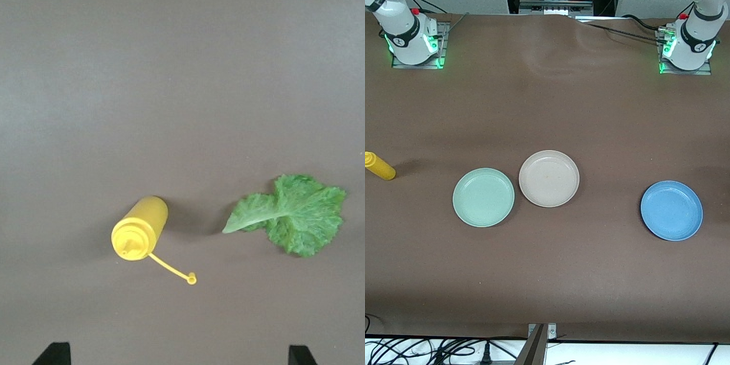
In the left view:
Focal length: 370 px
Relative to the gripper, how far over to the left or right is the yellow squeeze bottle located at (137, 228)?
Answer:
left 0.059 m
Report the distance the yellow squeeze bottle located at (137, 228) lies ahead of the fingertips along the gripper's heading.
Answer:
around 0.225 m
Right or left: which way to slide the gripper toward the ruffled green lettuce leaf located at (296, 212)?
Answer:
right
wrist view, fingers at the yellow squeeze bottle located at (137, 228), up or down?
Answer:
up
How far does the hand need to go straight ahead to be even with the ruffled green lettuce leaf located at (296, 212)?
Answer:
around 0.349 m
